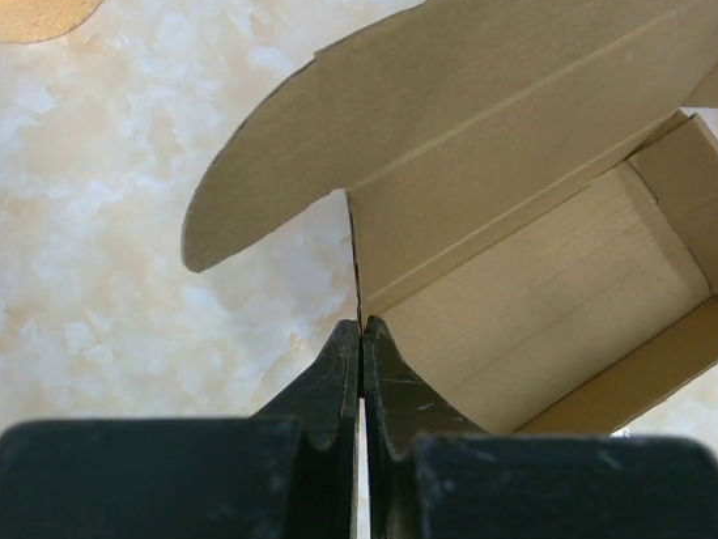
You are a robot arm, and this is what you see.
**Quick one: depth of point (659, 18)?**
5.7 in.

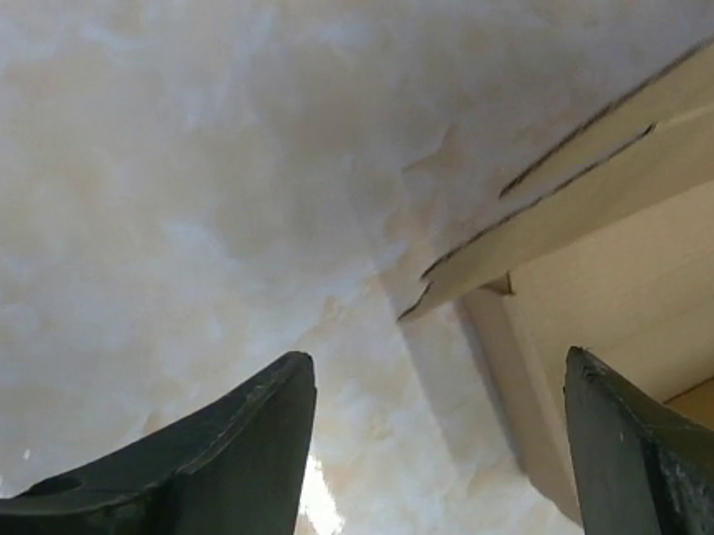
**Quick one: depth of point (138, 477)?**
3.2 in.

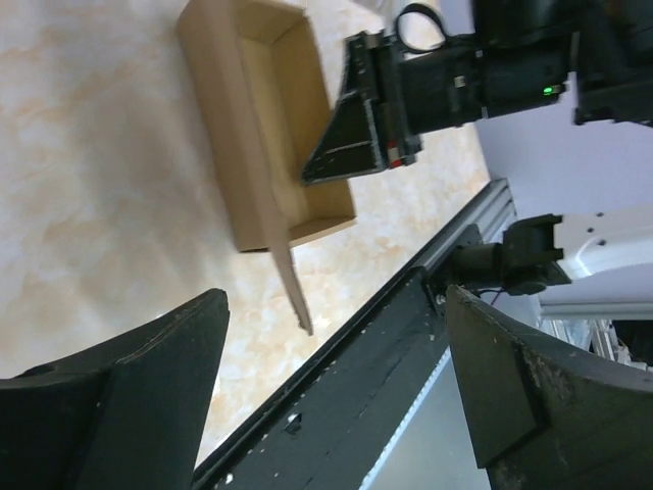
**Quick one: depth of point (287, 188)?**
14.1 in.

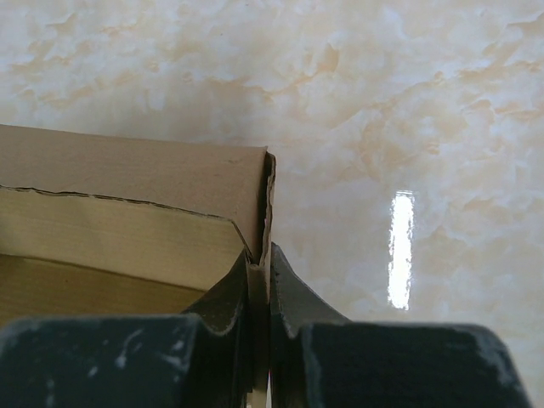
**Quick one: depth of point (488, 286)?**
9.2 in.

